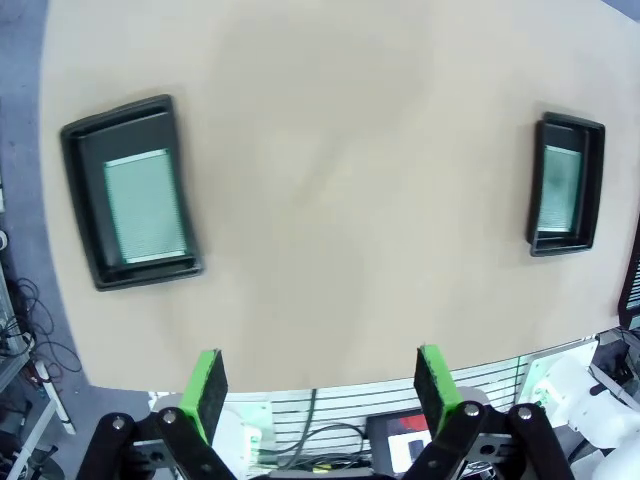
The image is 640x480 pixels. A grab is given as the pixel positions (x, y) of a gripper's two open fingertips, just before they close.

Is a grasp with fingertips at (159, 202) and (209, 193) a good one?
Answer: Yes

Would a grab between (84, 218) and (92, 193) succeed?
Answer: No

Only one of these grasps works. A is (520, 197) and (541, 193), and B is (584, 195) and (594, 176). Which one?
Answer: A

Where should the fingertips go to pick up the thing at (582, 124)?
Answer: [[568, 257], [573, 227]]

